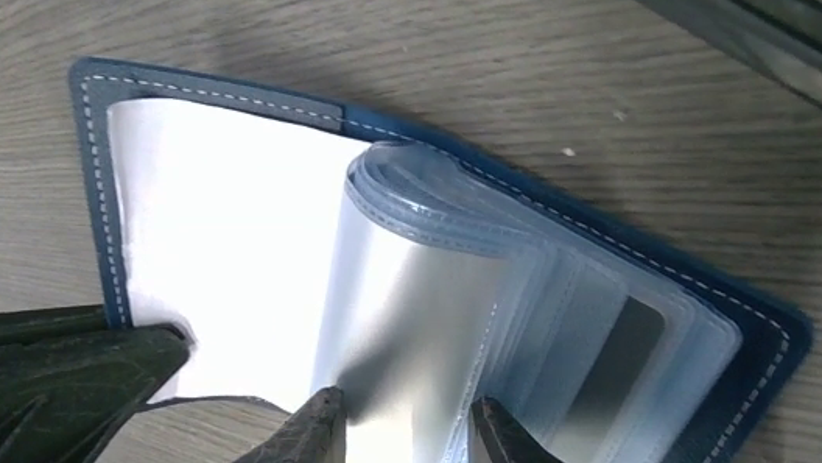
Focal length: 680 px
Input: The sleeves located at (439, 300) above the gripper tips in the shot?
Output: yes
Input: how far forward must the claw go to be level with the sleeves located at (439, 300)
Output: about 0.8 centimetres
